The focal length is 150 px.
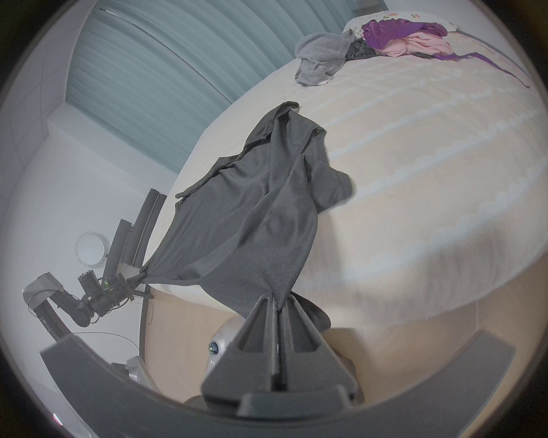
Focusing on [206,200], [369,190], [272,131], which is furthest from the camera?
[206,200]

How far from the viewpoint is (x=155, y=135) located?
1.564 metres

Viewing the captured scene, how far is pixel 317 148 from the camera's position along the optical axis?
0.670 feet

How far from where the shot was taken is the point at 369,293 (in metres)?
0.105

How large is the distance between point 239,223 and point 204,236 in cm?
11.5

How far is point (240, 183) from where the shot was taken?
289 mm

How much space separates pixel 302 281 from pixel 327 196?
0.093 m

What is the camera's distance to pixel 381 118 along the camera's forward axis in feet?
0.512

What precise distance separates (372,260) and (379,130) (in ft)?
0.554

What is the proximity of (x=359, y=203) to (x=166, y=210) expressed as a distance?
89.5 centimetres

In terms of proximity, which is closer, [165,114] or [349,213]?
[349,213]

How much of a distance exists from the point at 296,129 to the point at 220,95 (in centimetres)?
162.7

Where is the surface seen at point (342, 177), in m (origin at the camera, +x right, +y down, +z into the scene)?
(0.078, -0.047, 0.154)

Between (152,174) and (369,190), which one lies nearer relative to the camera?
(369,190)

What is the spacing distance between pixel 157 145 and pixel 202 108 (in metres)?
1.022

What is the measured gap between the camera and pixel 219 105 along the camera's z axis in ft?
4.368

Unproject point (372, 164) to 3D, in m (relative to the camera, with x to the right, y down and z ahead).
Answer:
(0.114, -0.063, 0.144)

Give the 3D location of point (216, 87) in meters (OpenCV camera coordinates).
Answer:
(-0.589, -1.354, 1.150)

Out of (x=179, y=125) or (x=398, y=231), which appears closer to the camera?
(x=398, y=231)

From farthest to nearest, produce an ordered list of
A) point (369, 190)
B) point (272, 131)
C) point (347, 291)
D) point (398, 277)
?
point (272, 131)
point (369, 190)
point (347, 291)
point (398, 277)

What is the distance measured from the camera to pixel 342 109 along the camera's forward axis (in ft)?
0.688

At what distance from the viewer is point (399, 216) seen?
0.109 metres

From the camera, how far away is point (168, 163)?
6.802 feet
